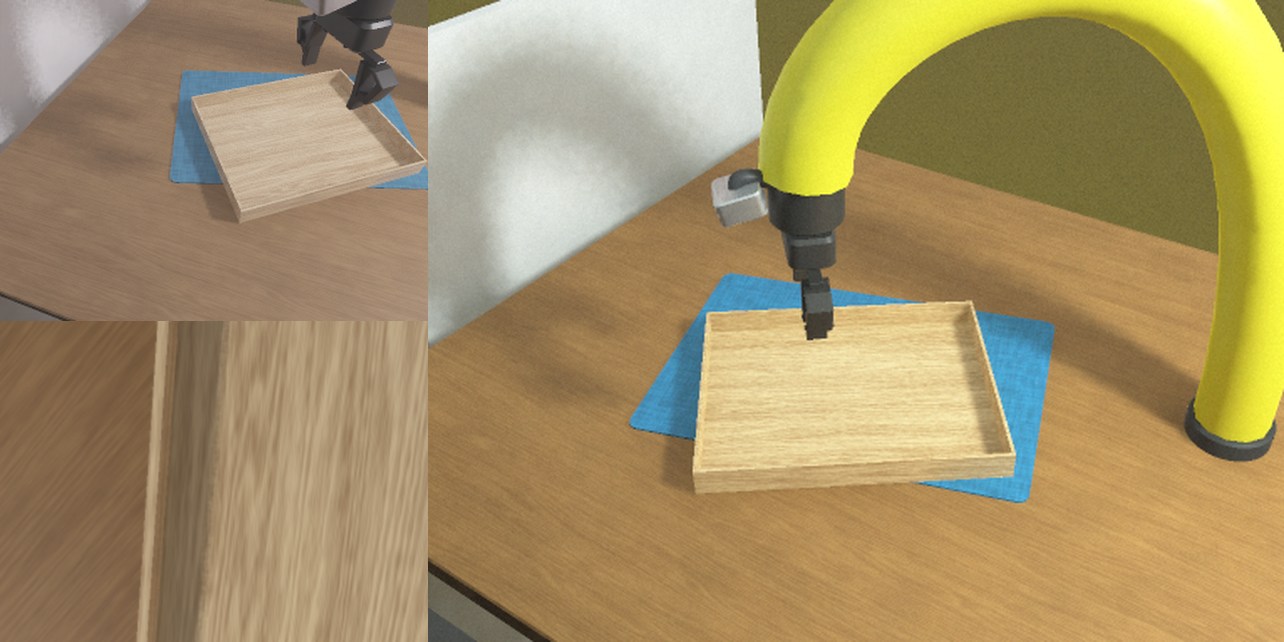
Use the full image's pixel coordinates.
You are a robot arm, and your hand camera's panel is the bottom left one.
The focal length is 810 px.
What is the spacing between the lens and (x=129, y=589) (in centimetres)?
31.7

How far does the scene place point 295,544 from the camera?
0.30 metres

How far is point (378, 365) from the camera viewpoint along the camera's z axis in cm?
29.1

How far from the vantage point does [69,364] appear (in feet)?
1.00

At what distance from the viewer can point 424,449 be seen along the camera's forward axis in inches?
11.61

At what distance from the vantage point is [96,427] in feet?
1.01
